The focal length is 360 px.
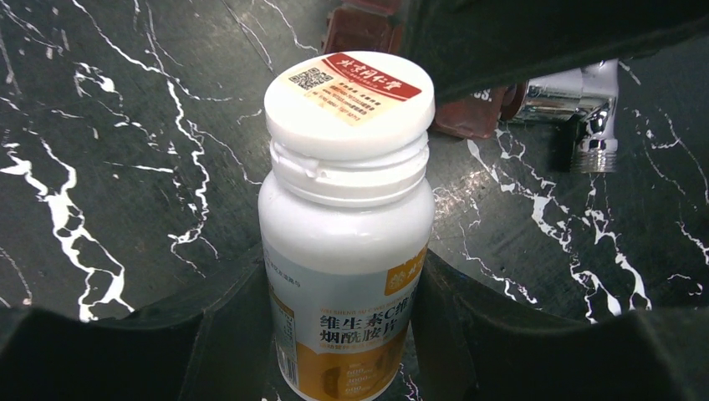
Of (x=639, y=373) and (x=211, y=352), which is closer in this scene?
(x=639, y=373)

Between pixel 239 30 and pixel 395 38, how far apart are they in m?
0.07

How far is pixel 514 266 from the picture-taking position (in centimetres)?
19.3

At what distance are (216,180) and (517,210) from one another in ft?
0.51

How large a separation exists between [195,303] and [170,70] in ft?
0.44

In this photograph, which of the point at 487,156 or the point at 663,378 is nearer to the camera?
the point at 663,378

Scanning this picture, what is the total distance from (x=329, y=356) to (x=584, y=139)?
15.8 centimetres

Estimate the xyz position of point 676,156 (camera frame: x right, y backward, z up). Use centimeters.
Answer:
(18.2, -19.7, 2.6)

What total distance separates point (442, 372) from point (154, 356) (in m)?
0.07

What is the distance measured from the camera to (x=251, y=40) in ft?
0.57

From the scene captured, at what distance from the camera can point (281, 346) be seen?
4.79 inches

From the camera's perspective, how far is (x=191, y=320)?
0.224 feet

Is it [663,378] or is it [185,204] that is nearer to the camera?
[663,378]

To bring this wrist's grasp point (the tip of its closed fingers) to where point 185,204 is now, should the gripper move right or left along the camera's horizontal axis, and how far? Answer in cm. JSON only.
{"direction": "left", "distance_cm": 7.7}

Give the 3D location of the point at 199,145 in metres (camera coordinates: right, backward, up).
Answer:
(-0.072, -0.175, 0.028)

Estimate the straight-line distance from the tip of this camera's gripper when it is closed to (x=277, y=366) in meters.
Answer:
0.08

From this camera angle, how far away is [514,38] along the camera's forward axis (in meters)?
0.09

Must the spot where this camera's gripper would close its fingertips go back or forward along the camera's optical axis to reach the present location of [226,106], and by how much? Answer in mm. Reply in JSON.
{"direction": "forward", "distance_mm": 26}

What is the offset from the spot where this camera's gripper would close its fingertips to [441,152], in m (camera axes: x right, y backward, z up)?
(0.051, -0.036, 0.044)

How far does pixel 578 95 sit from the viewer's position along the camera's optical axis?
163 mm

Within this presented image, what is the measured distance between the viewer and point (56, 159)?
0.558ft

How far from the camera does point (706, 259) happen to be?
0.666ft

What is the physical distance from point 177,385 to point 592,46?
10.5 centimetres

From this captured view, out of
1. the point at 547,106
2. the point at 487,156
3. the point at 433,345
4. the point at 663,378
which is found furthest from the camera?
the point at 487,156

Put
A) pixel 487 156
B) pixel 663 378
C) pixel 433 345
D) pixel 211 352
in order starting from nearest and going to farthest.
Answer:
1. pixel 663 378
2. pixel 211 352
3. pixel 433 345
4. pixel 487 156

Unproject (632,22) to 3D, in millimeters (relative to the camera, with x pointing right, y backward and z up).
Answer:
(56, -70, 36)

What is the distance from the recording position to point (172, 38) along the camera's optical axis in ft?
0.56
